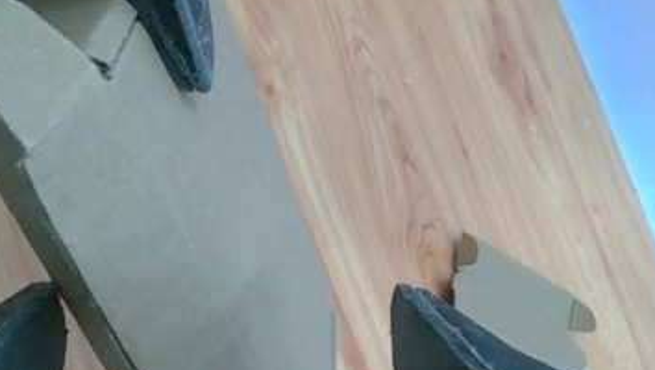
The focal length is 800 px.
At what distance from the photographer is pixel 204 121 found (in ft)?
0.508

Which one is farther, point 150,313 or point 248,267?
point 248,267

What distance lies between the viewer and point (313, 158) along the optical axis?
0.409 metres

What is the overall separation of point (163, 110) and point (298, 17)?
0.312 metres

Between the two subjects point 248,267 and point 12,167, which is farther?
point 248,267

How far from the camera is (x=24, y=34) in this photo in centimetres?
10.7

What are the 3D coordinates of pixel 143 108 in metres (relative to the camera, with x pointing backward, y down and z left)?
(-0.128, -0.013, 0.030)

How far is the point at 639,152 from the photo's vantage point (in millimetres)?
750

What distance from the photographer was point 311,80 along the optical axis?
427 mm

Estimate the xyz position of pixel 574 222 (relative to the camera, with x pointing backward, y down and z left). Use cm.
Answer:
(-61.9, 2.9, -18.2)

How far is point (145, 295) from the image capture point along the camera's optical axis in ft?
0.405

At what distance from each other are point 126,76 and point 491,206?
43.1cm

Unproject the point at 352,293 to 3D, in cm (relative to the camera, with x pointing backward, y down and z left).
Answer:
(-39.9, 5.4, -1.1)

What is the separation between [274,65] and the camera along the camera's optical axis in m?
0.407

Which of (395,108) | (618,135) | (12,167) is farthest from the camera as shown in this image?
(618,135)

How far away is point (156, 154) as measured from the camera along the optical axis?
0.131 metres

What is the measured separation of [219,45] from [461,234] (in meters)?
0.328

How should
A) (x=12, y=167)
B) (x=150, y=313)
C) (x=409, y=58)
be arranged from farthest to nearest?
(x=409, y=58) → (x=150, y=313) → (x=12, y=167)

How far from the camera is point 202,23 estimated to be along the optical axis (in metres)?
0.141

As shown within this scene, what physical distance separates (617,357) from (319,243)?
31.7cm

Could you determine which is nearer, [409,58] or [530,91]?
[409,58]

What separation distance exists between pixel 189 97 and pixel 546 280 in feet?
1.421

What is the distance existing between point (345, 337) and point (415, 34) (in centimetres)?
22.8
